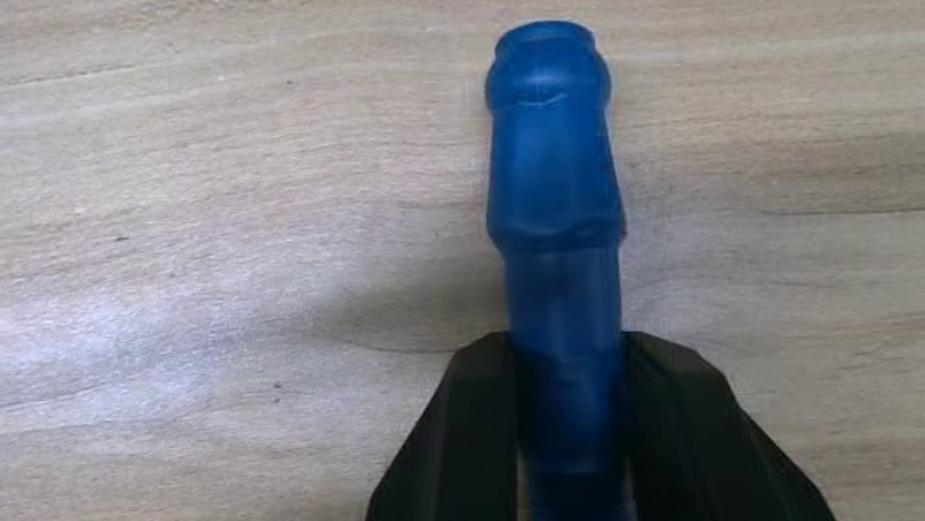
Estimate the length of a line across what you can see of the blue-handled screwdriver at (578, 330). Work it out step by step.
Physical size ≈ 1.5 cm
Endpoints: (510, 334), (620, 328)
Size in the image = √((620 - 510)² + (334 - 328)²) = 110 px
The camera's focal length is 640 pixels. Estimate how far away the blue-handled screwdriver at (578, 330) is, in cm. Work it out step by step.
Depth = focal length · physical size / size in the image = 640 · 1.5 / 110 = 8.7 cm
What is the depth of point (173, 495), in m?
0.108
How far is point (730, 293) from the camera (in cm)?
11.3
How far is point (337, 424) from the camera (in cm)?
11.0
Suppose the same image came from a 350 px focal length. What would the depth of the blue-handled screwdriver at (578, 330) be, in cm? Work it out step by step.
Depth = focal length · physical size / size in the image = 350 · 1.5 / 110 = 4.8 cm
